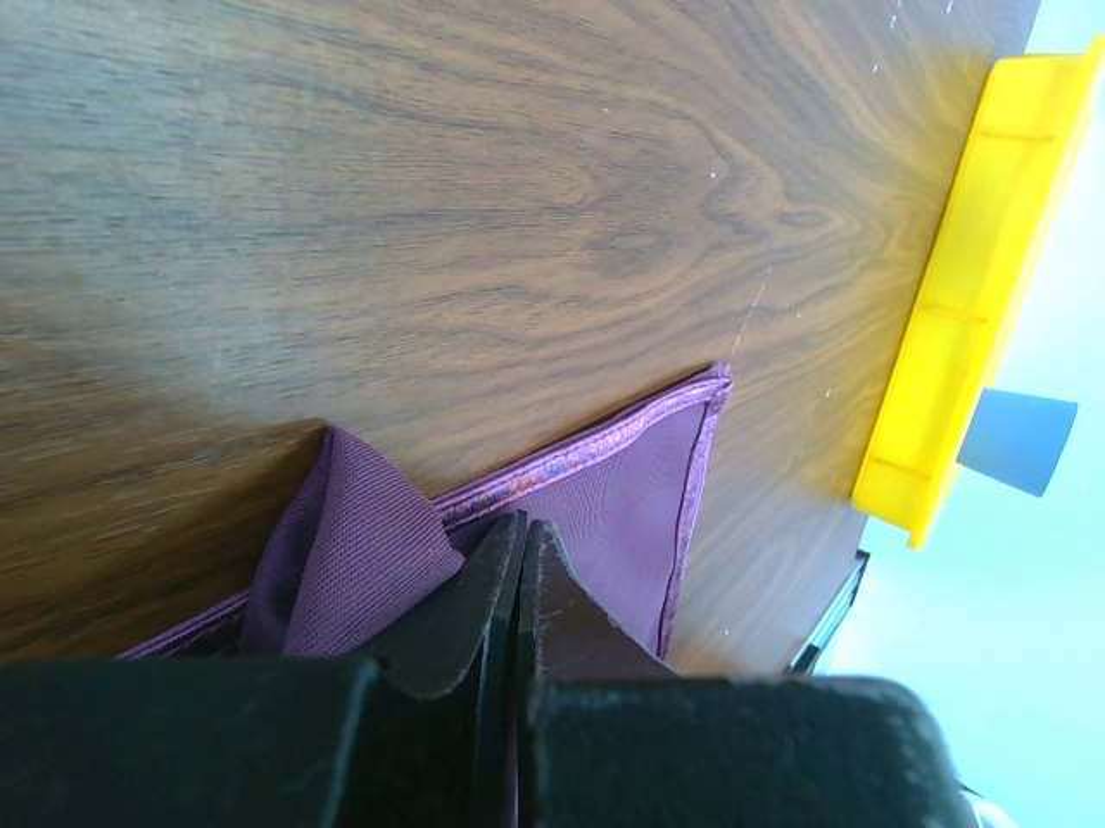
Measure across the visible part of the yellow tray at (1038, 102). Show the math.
Actual size ≈ 34.3 cm
Edge pixels: (882, 519), (1055, 55)
Size in the image = √((1055 - 882)² + (519 - 55)²) = 495 px
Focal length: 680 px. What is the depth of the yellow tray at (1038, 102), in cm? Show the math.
Depth = focal length × actual size / size in the image = 680 × 34.3 / 495 = 47.1 cm
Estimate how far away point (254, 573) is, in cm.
9.9
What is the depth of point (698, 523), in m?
0.262
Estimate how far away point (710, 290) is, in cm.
20.2
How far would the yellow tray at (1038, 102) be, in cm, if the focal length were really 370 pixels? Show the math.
Depth = focal length × actual size / size in the image = 370 × 34.3 / 495 = 25.6 cm
